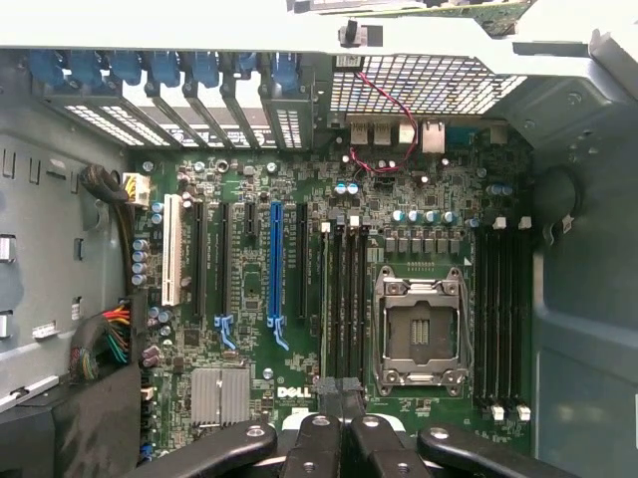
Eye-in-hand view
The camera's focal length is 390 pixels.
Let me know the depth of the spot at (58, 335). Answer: approximately 0.237 meters
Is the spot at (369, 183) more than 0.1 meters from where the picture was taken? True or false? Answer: true
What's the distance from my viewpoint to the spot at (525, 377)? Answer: approximately 0.315 meters
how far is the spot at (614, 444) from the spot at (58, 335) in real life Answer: approximately 0.341 meters
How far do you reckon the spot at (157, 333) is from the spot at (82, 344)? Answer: approximately 0.072 meters
